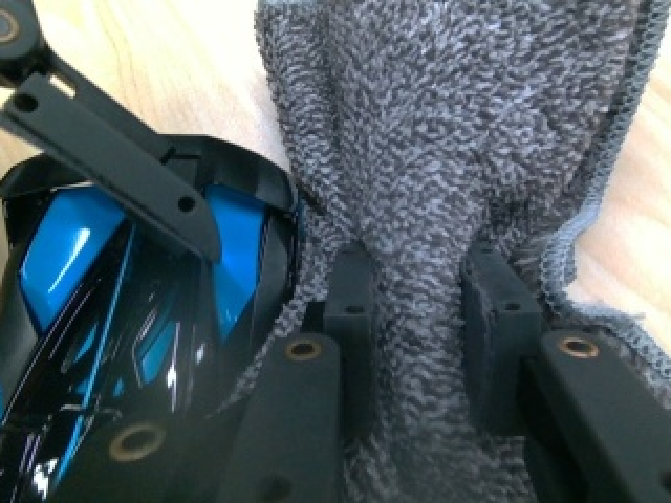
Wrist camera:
From where this photo was taken, how far away is the bunched grey knitted cloth at column 456, row 137 (millimeters)? Tell me briefly.
About 78 millimetres.

Which object lies further away from the lens, the spot at pixel column 428, row 399 or the car at column 89, row 304? Tell me briefly.
That would be the car at column 89, row 304.

Check whether the spot at pixel column 152, row 68 lies at a greater depth than the spot at pixel column 36, row 231.
Yes

Quick check: how far is the bunched grey knitted cloth at column 456, row 137 from the car at column 89, row 304 (millimeters)? Tell me briefly.
I get 84 millimetres.

